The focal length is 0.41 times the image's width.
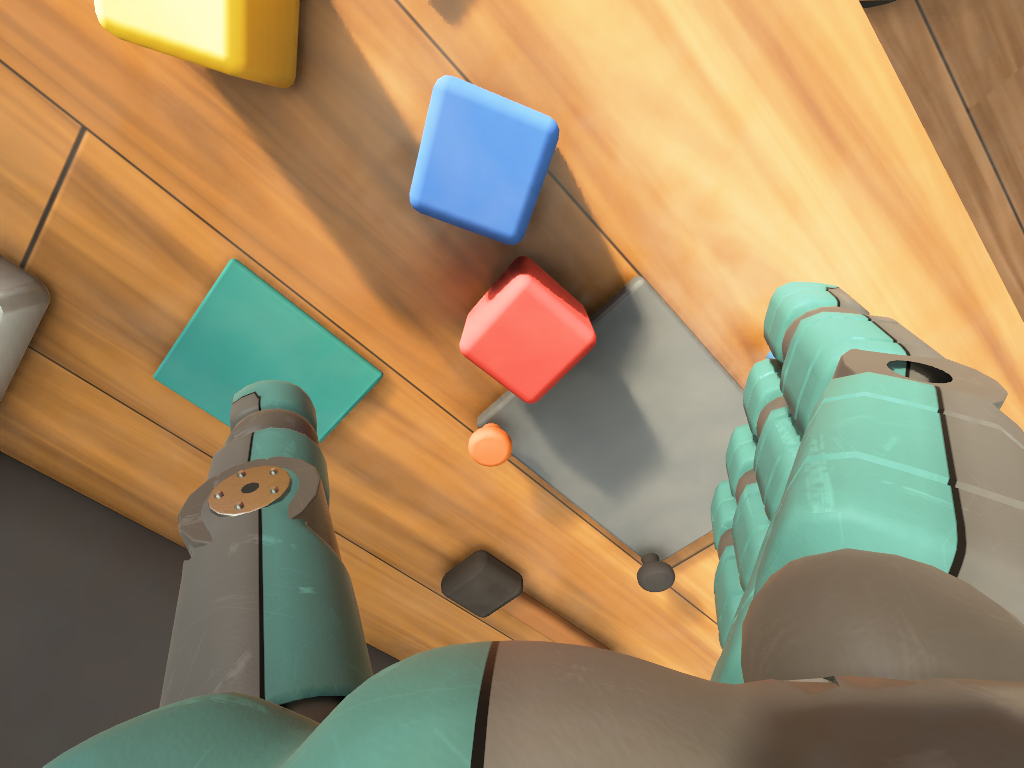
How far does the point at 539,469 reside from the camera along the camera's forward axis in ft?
0.944

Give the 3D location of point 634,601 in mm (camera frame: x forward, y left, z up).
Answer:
(367, -102, -180)

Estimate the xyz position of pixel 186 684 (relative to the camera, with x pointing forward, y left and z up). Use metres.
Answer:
(0.073, 0.053, -0.049)

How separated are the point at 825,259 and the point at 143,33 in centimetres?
31.0

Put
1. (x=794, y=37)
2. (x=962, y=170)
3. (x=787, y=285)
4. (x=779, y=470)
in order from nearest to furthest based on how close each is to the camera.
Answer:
(x=779, y=470), (x=787, y=285), (x=794, y=37), (x=962, y=170)

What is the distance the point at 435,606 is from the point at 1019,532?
38.6 cm

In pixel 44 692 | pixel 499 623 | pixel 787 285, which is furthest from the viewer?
pixel 499 623

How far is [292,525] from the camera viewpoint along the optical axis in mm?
102

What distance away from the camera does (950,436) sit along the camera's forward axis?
0.205ft

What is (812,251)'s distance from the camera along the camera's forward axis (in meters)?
0.233

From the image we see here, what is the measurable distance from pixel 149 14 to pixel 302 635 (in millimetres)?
203

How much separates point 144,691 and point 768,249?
0.448 m

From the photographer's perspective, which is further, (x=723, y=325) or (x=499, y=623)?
(x=499, y=623)

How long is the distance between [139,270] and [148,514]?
0.625 ft

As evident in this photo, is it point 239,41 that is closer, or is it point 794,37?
point 239,41

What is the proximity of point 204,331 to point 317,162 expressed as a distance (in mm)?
118

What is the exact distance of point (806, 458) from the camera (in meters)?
0.064

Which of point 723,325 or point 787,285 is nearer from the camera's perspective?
point 787,285

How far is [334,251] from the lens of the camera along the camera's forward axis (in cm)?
23.5

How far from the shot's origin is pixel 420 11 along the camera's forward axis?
18.8 centimetres

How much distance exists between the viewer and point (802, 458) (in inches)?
2.65

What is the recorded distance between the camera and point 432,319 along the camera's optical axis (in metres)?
0.253

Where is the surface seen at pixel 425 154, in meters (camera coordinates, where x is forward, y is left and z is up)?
(0.169, 0.033, 0.088)
